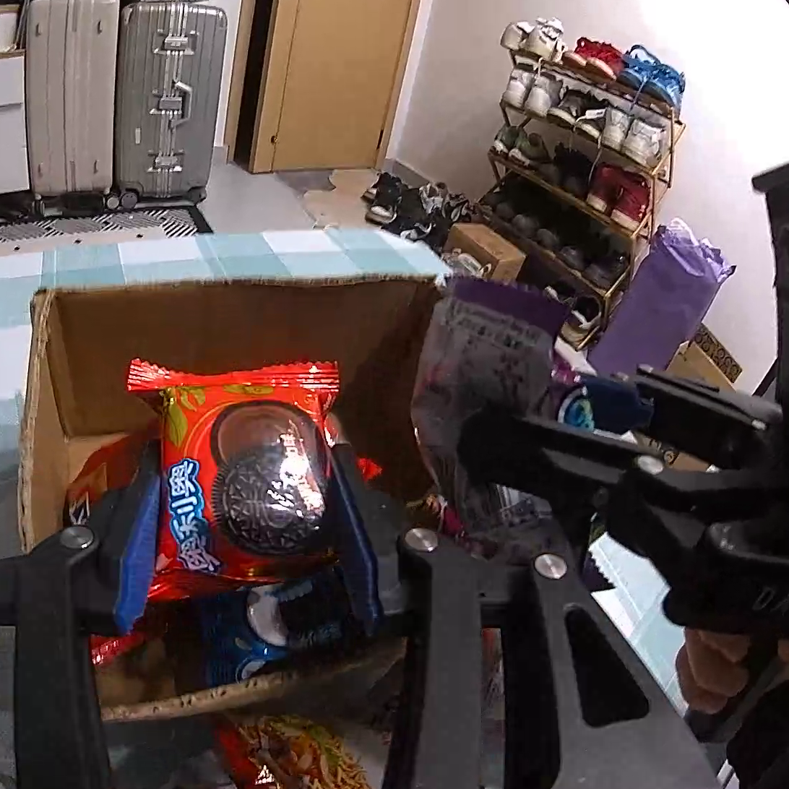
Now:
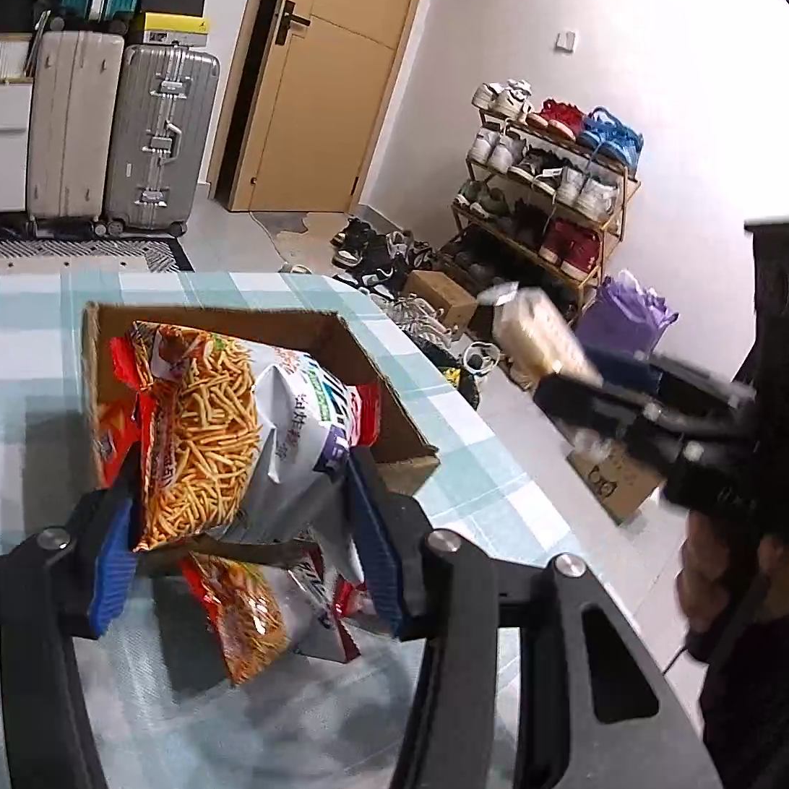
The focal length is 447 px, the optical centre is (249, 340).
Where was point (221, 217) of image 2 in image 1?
[242, 180]
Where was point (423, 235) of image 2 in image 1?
[458, 187]
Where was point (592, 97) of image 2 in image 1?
[627, 35]
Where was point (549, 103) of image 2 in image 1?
[583, 42]
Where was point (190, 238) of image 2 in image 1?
[210, 204]
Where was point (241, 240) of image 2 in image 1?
[266, 203]
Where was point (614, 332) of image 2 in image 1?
[671, 286]
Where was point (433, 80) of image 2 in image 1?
[454, 25]
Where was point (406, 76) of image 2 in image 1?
[425, 23]
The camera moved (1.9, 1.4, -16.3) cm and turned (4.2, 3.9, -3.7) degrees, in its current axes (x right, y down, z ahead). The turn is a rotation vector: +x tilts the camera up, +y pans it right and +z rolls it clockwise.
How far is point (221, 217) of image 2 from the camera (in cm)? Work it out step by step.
Match in image 1: (242, 180)
Lens distortion: small
Without the rotation = (242, 180) rotated by (-4.2, -3.9, 3.7) degrees = (221, 215)
Shift in y = 215 - 217 = -2 px, too small to triangulate
Depth by eye: about 253.6 cm
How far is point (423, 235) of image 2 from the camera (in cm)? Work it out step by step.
Match in image 1: (458, 187)
Lens distortion: too large to triangulate
Depth by eye: about 265.4 cm
